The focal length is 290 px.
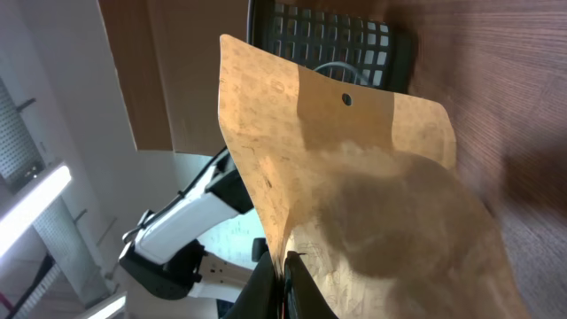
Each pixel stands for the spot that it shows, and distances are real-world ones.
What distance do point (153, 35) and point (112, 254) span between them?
3.168 m

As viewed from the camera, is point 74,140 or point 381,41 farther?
point 74,140

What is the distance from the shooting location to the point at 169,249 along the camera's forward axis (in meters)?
0.394

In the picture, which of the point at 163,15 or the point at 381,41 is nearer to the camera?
the point at 381,41

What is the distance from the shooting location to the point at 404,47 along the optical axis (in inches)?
19.11

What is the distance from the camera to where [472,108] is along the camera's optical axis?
0.324 meters

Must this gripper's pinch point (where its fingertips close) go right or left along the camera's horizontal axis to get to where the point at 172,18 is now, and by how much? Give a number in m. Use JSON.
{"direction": "left", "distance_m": 0.314}

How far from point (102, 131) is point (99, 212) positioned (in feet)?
3.078

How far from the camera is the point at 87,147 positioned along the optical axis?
279.4 cm

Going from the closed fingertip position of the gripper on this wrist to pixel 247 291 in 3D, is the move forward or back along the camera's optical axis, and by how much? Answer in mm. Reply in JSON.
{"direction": "back", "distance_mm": 29}

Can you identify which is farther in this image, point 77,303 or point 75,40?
point 77,303

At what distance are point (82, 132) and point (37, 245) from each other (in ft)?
3.448

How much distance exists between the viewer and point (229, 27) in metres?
0.827

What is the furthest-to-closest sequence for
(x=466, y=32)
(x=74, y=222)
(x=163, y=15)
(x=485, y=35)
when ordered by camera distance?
(x=74, y=222) > (x=163, y=15) > (x=466, y=32) > (x=485, y=35)

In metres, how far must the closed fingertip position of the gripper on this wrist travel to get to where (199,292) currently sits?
0.411

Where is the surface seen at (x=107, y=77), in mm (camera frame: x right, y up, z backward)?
(-1519, 710, -2500)

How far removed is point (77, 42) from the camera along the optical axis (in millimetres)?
2364

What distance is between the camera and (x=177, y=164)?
9.400 ft

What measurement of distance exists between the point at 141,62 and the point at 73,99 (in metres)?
2.235

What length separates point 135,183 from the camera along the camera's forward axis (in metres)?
2.980

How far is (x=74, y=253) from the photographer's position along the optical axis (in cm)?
260.5

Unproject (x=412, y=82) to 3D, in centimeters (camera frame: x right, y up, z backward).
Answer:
(21.9, 12.6, -47.6)

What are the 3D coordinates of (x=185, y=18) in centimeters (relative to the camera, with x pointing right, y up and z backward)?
(-27.5, 40.5, -82.4)

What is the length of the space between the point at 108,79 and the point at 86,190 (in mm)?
1200

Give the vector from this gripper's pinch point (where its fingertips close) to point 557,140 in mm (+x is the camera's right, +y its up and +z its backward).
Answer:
(218, 49, -130)

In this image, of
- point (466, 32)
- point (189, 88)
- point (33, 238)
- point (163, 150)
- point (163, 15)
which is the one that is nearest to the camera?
point (466, 32)

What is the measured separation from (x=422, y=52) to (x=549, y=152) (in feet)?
0.892
